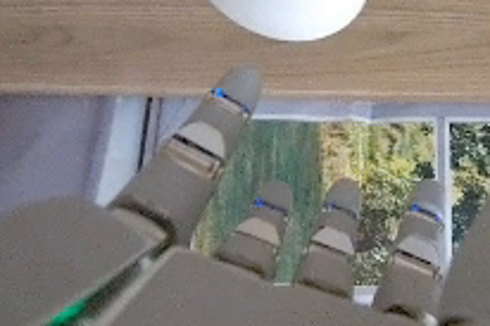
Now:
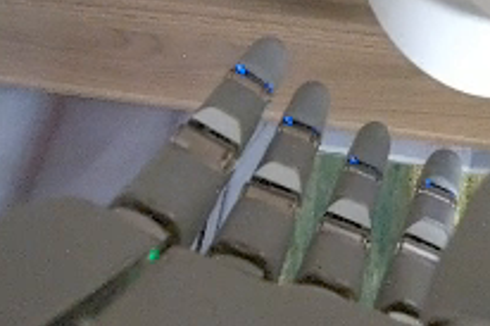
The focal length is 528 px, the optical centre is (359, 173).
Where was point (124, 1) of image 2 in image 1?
out of view
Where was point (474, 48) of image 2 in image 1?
[267, 3]
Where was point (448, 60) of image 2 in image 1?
[254, 15]
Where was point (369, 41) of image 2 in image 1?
hidden
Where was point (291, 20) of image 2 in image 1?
[177, 0]
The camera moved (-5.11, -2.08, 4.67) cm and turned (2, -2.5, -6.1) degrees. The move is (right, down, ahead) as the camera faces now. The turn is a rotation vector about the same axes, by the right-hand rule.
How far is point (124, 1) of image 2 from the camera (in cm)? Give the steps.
In image 1: out of view, so can't triangulate
Depth by eye: about 30.3 cm
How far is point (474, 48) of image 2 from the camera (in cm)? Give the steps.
In image 1: (267, 3)
Lens distortion: small, but non-square pixels can throw off triangulation
Depth by eye: about 14.7 cm
